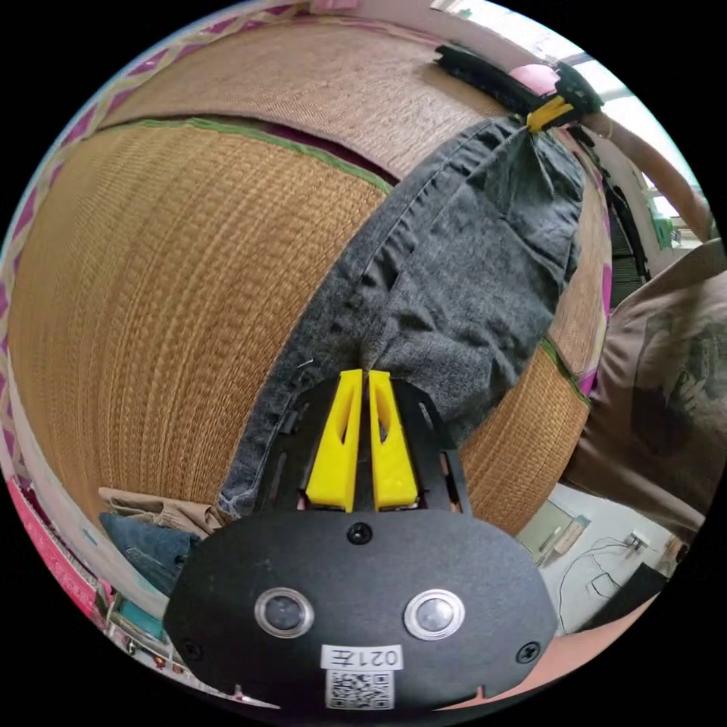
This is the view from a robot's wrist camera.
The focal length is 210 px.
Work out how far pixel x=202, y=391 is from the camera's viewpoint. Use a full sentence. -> In camera coordinates, pixel x=202, y=391 has a depth of 5.7 inches.
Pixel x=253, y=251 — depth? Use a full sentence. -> The camera sees pixel x=253, y=251 at a depth of 5.4 inches.
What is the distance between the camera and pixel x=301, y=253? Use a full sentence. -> Relative to the camera, pixel x=301, y=253 sits at a depth of 5.7 inches.
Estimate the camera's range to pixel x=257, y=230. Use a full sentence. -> In camera coordinates, pixel x=257, y=230 has a depth of 5.3 inches.
